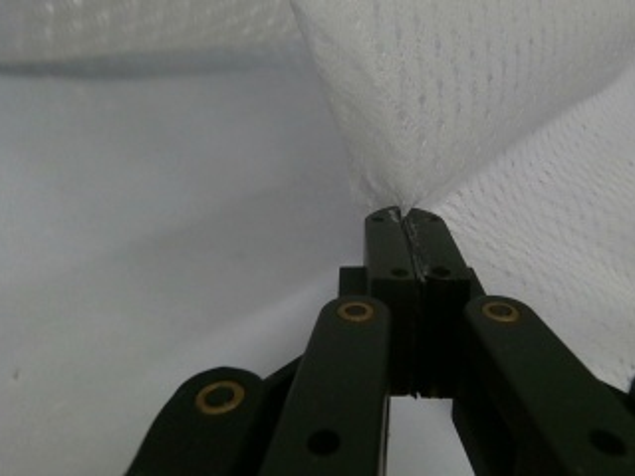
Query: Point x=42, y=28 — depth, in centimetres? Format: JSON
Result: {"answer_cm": 13.3}
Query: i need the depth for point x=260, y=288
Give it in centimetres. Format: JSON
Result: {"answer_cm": 12.7}
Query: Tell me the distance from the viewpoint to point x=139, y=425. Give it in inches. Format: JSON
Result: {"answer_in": 4.3}
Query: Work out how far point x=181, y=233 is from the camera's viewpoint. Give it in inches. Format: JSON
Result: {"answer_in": 4.9}
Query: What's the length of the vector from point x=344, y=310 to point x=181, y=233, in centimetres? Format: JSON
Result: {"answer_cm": 6.7}
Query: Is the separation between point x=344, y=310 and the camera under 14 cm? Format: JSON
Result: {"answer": true}
